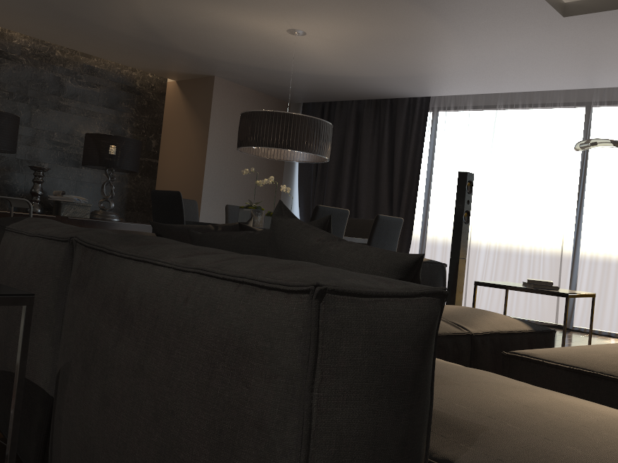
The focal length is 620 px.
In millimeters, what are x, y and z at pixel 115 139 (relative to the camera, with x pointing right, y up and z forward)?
(-2085, 1007, 7097)

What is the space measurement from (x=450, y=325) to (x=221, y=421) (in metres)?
1.94

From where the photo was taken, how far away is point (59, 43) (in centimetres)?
694

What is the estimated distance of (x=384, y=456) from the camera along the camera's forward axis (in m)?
0.87

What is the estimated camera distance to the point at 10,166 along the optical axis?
6.96 metres

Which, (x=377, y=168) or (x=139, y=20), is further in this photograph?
(x=377, y=168)

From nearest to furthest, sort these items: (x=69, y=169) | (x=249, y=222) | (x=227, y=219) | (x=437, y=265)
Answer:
(x=249, y=222)
(x=437, y=265)
(x=227, y=219)
(x=69, y=169)

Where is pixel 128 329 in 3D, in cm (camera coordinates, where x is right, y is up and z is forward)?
(-34, -19, 125)

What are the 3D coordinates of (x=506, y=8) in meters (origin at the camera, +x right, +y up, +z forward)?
(1.41, 1.60, 4.30)

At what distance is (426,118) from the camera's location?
24.4ft

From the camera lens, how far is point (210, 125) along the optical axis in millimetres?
7500

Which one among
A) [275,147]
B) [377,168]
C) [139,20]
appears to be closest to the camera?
[275,147]

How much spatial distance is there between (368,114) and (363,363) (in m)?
7.35

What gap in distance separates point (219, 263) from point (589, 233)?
6.04 m

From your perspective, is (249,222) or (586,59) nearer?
(249,222)

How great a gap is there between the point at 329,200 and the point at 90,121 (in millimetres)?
2973

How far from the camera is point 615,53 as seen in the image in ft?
16.0

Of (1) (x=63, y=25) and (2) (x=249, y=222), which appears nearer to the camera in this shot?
(2) (x=249, y=222)

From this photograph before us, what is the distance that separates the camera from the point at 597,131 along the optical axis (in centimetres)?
637

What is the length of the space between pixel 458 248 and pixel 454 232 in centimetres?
11

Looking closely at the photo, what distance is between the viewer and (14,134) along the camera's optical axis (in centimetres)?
643

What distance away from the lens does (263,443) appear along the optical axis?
87 centimetres

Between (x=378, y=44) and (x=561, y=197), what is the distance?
2710mm
